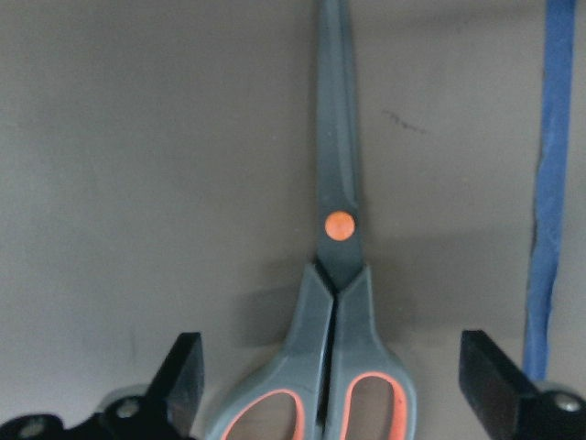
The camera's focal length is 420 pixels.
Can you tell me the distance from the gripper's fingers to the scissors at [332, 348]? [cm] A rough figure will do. 1
